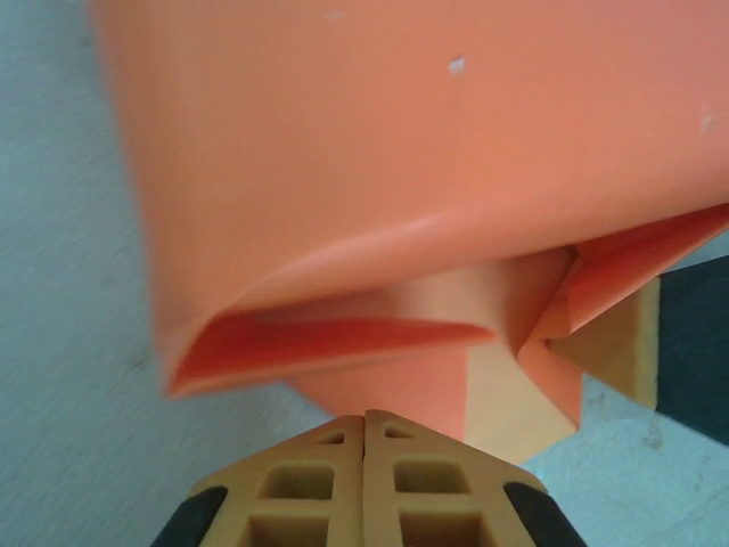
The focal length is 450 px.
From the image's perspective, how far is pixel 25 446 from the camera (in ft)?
0.308

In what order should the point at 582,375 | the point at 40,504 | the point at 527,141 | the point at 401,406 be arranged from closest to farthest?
the point at 527,141
the point at 40,504
the point at 401,406
the point at 582,375

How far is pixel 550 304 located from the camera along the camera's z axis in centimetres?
14.8

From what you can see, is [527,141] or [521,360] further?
[521,360]

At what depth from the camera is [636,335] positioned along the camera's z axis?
12.0cm

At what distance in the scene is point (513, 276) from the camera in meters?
0.144

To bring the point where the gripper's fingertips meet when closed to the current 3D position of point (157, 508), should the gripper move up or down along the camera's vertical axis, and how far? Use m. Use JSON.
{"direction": "down", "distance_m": 0.021}

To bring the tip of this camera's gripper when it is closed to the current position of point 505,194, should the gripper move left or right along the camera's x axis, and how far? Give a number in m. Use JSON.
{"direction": "right", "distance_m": 0.019}

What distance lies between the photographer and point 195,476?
0.105 meters

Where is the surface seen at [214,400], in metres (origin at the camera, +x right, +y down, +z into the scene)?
(-0.036, 0.032, 0.110)

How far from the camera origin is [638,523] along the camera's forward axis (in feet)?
0.510

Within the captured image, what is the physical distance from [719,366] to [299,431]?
0.348ft

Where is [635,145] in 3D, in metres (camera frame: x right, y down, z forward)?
(0.043, -0.019, 0.068)

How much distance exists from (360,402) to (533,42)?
0.094 m

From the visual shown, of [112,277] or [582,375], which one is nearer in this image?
[112,277]

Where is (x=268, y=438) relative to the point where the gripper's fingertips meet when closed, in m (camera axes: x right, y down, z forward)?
(-0.024, 0.008, 0.019)

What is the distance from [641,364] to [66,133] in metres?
0.159

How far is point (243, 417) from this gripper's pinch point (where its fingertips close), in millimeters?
35

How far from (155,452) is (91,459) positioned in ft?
0.043

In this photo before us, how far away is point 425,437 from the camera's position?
7.8 centimetres

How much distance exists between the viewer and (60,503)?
0.094m

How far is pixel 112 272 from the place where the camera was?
0.105 m

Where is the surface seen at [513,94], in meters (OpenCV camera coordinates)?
(0.021, -0.024, 0.061)

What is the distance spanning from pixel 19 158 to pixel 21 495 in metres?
0.074

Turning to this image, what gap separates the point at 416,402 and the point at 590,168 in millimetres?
85

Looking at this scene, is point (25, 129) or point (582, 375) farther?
point (582, 375)

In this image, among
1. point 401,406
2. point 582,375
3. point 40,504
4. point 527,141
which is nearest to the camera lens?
point 527,141
